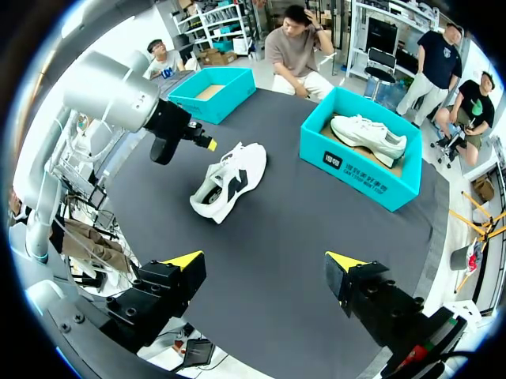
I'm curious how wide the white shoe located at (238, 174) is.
12.2 cm.
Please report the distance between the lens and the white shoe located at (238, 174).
46.5 cm.
